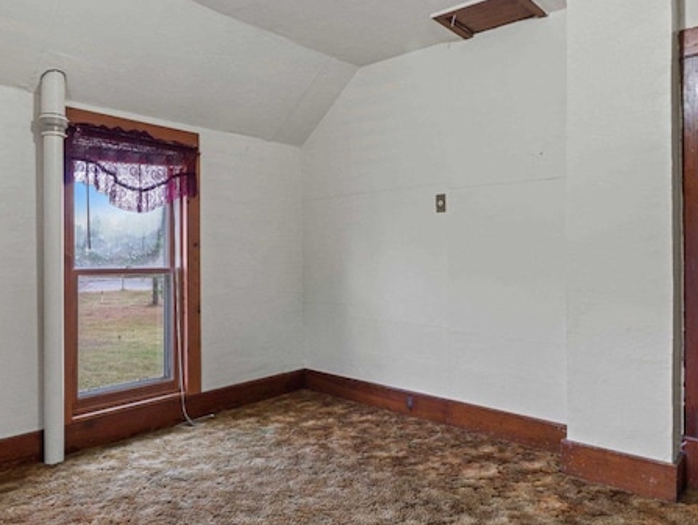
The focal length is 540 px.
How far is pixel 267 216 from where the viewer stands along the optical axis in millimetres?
4599

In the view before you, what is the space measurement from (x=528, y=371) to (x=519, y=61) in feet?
6.50

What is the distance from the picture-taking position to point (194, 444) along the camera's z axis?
136 inches

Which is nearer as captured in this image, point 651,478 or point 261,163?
point 651,478

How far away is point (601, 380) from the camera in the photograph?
113 inches

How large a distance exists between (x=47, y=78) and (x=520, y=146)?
114 inches

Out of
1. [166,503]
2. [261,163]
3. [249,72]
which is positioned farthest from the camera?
[261,163]

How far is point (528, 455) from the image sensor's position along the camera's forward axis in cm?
324

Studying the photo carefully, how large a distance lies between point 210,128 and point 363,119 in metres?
1.22

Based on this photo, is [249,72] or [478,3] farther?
[249,72]

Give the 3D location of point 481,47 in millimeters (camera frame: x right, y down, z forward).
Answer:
(890, -1443, 3624)

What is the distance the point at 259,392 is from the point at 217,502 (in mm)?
1804

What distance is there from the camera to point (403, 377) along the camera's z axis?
412cm

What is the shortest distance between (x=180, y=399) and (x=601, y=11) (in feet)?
11.9

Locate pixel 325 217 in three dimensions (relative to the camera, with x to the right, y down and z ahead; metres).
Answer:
(-0.21, -0.39, 4.68)

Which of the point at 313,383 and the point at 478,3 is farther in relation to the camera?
the point at 313,383

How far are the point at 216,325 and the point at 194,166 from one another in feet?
4.06

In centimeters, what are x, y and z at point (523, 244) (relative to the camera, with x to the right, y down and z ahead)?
(112, -12, 347)

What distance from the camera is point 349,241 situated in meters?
4.50

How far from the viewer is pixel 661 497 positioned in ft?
8.72

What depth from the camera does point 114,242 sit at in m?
3.69

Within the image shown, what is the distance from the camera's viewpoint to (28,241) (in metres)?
3.20

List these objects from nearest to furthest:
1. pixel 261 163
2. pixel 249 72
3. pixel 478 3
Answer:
pixel 478 3, pixel 249 72, pixel 261 163
